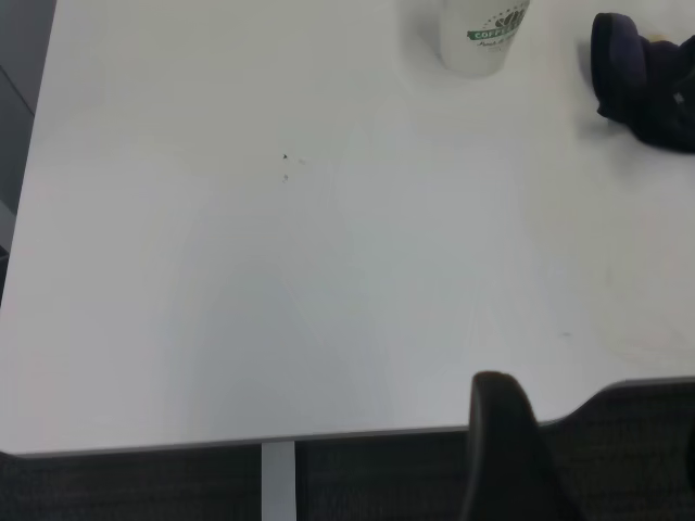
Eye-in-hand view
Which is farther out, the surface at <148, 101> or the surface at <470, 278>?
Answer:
surface at <148, 101>
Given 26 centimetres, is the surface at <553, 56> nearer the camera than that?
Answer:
no
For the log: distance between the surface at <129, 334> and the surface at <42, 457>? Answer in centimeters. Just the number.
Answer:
10.2
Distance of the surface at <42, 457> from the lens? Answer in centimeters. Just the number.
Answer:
47.2
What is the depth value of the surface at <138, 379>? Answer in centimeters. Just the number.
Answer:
48.7
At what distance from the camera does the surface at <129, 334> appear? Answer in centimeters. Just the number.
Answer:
50.2
